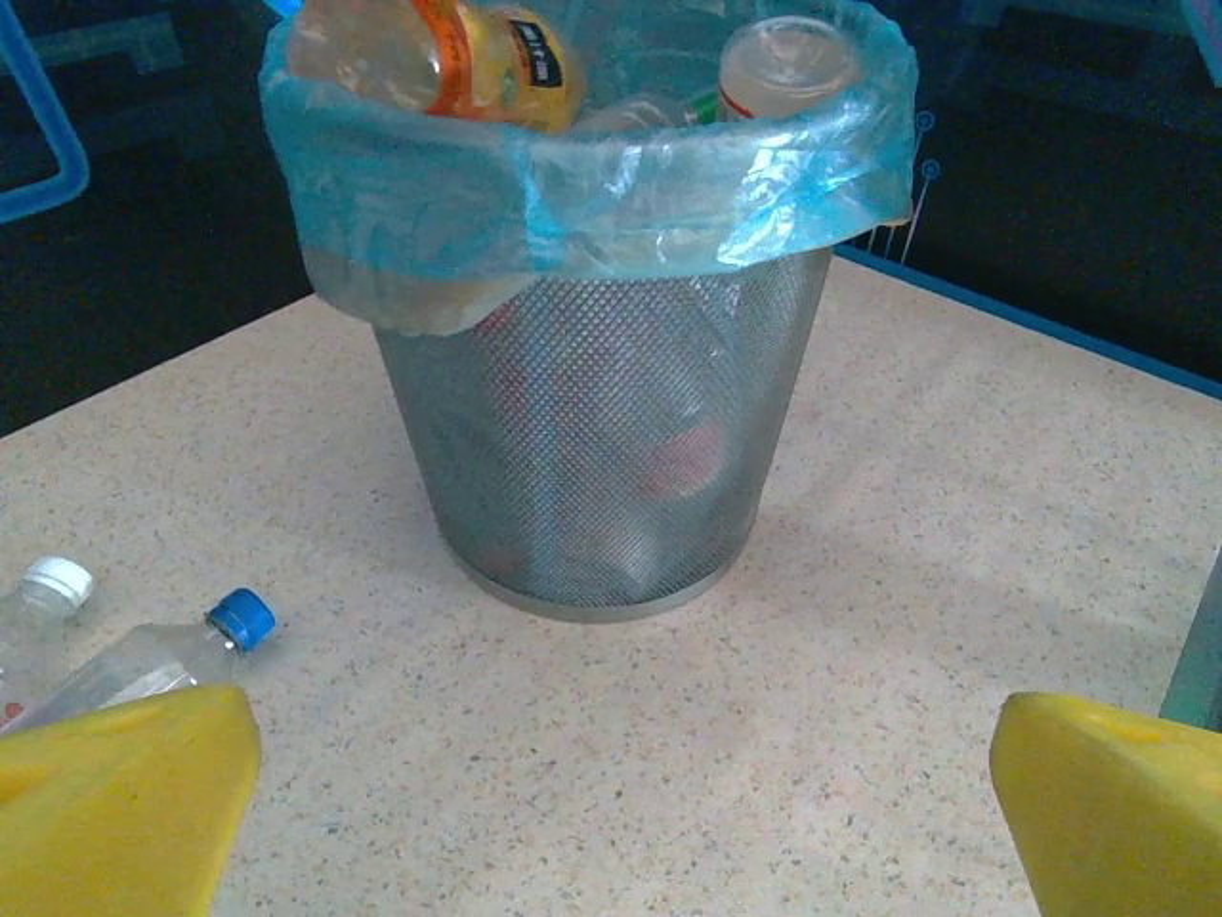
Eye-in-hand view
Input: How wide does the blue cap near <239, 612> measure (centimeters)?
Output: 2.8 cm
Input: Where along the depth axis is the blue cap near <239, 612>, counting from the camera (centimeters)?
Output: 39.0 cm
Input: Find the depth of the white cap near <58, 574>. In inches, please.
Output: 15.7 in
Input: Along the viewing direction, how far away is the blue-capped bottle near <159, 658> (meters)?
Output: 0.355 m
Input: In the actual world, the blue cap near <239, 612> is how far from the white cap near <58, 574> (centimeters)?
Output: 10.6 cm
